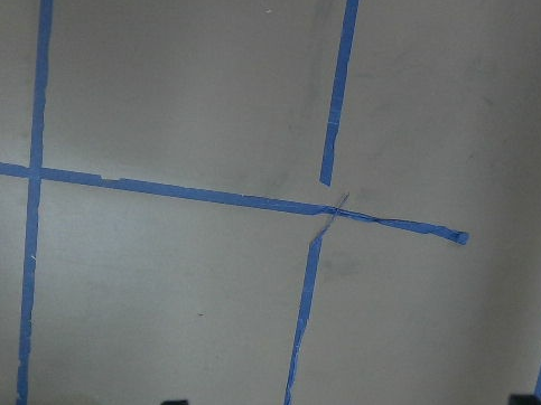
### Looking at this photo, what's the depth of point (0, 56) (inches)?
approximately 17.2 inches

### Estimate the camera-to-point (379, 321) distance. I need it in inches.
approximately 18.3 inches

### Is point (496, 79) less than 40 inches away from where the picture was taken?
yep

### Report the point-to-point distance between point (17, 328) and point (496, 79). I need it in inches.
approximately 18.4 inches

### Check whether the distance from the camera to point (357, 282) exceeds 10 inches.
yep

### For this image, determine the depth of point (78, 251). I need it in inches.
approximately 18.1 inches

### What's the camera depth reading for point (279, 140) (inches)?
approximately 17.4 inches

